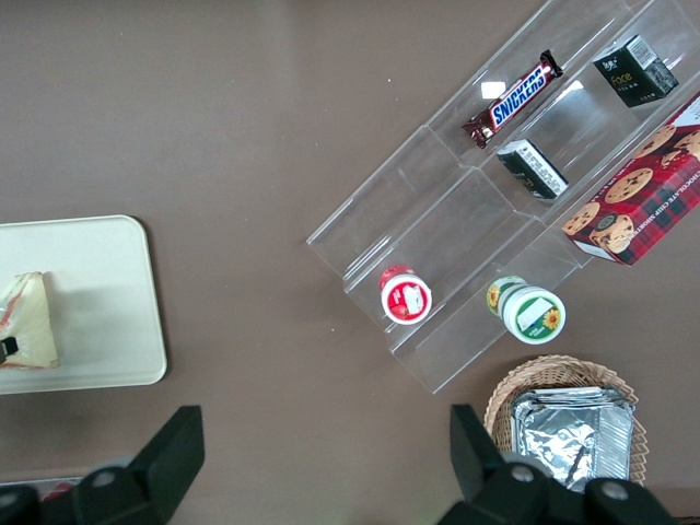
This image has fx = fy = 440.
Check the photo: how much farther is point (562,439) than point (490,132), in cm? Number only.
9

Please tell me the depth of point (173,247) as seen from the camera. Report lengths in cm. Number only.
63

So how far away from us is point (365,73) in this picture, in cm? Number only.
58

Looking at this photo, what's the depth of point (255,78), in cm? Number only.
58

Let me know the depth of point (118,294). Report lengths in cm. Number only.
64

